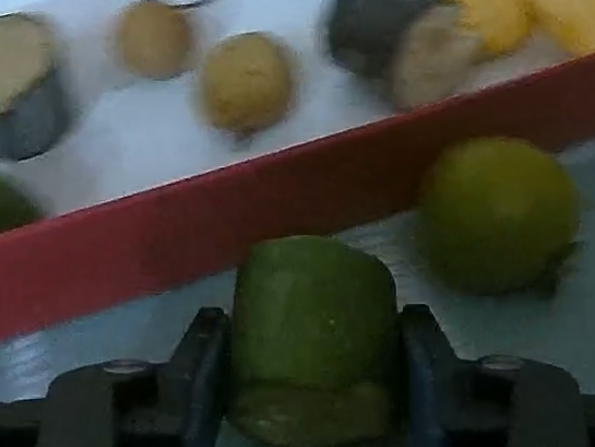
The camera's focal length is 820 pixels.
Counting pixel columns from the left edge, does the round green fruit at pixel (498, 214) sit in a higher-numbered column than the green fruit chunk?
yes
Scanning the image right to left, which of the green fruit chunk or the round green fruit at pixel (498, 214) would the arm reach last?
the green fruit chunk
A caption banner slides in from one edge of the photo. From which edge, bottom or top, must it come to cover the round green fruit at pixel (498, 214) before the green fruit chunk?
top
